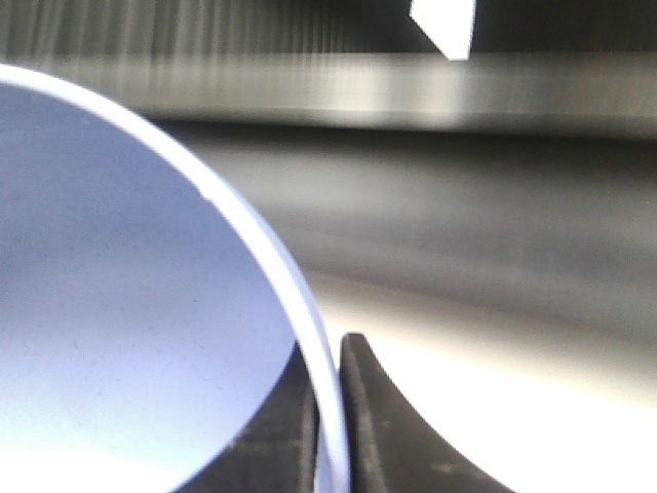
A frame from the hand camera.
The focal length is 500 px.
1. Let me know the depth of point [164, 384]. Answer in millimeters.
149 mm.
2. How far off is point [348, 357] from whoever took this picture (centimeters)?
10.0 cm.
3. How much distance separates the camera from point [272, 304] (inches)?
5.3 in.
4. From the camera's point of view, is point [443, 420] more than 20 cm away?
Yes.
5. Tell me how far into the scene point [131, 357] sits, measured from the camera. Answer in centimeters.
15.0 cm.
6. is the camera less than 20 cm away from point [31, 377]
Yes.
